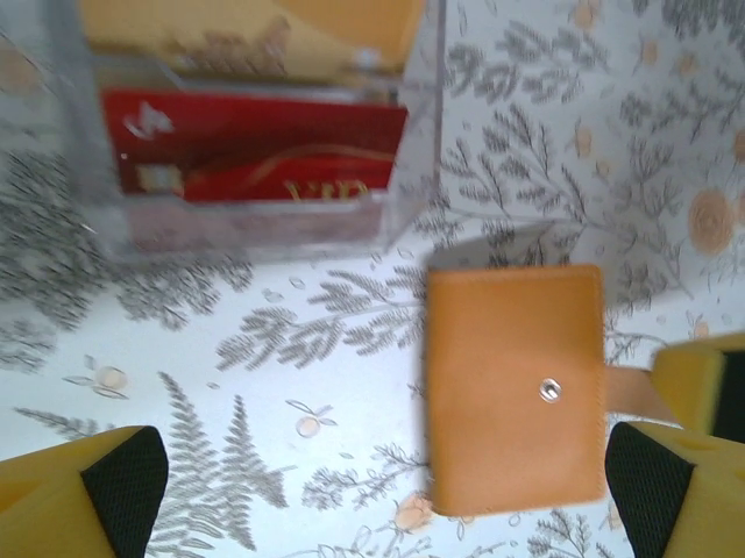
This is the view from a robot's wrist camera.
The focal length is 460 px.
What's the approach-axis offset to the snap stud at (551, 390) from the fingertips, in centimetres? Approximately 8 centimetres
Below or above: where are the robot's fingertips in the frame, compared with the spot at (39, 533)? Above
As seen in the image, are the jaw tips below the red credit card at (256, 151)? Yes
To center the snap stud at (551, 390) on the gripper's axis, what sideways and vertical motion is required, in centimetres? Right by 7 centimetres; down by 5 centimetres
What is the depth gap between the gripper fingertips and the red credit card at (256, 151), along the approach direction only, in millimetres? Approximately 69 millimetres
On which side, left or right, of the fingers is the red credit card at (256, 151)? Left
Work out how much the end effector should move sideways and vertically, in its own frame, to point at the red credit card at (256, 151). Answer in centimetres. Left by 4 centimetres; up by 5 centimetres
